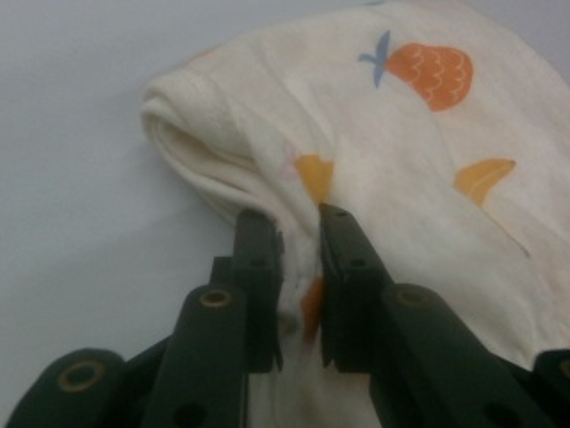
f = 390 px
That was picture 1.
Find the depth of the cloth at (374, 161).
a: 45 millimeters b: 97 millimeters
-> b
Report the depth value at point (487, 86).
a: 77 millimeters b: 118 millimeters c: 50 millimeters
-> b
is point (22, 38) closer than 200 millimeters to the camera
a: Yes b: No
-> a
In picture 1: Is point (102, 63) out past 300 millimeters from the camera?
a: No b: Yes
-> a
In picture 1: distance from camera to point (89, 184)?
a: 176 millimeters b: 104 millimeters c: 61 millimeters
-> b
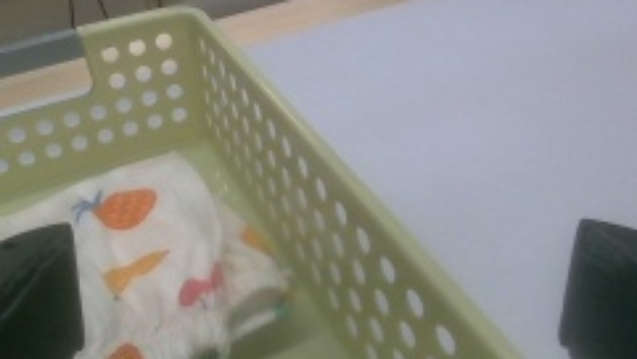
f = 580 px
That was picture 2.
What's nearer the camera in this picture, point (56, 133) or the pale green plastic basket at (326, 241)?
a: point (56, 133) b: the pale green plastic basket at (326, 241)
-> b
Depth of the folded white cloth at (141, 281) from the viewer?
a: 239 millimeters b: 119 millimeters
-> a
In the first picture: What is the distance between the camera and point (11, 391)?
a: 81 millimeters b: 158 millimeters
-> a
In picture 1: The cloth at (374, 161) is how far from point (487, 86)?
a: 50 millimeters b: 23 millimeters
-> a
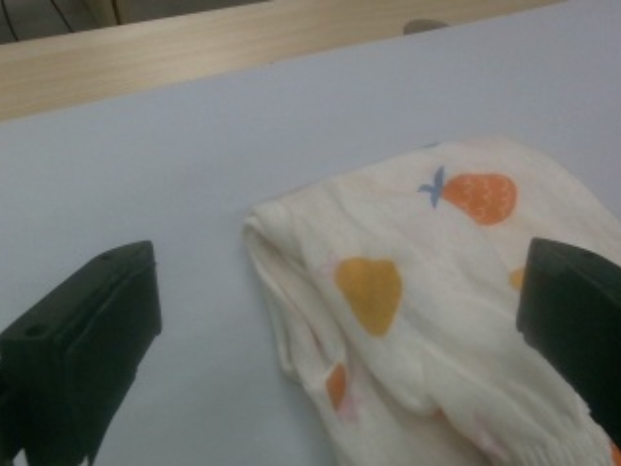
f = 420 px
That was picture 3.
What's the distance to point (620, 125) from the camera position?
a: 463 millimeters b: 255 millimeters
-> b
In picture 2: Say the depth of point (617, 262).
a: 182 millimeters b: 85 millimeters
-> b
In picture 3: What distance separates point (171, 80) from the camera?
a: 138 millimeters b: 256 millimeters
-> b
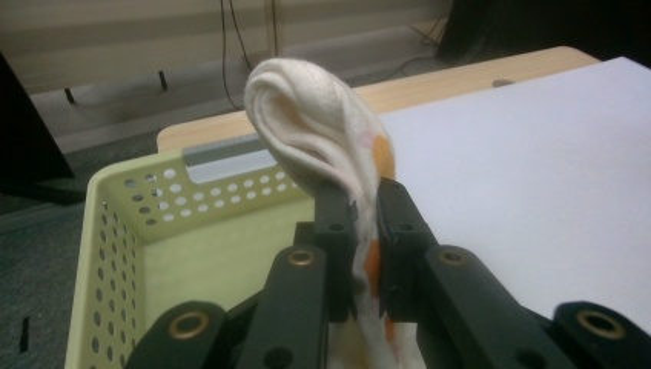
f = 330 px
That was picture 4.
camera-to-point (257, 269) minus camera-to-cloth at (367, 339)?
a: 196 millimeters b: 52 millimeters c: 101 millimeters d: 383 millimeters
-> a
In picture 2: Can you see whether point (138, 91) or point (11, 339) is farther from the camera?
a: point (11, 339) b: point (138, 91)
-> b
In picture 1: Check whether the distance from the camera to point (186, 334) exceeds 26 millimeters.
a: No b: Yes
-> b
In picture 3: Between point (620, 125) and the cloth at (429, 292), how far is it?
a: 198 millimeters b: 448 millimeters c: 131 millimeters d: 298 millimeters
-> a
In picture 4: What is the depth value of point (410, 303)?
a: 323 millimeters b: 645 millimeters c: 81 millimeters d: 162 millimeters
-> c
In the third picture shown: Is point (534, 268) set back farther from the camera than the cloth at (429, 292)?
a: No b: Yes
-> a
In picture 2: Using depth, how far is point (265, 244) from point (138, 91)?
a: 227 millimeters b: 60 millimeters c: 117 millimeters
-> c
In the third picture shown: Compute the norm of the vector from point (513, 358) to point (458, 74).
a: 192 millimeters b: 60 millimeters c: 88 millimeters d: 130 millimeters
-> a
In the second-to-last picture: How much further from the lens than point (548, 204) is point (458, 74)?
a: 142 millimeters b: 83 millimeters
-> b
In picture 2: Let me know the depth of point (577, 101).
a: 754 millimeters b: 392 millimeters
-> b
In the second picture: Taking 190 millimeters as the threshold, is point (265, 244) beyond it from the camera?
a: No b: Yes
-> b
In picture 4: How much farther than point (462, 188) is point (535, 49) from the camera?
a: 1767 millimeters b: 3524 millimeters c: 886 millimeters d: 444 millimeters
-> c
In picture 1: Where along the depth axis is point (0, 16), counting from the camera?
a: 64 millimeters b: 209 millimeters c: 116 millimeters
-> c
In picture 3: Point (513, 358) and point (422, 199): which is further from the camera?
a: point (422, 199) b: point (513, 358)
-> a
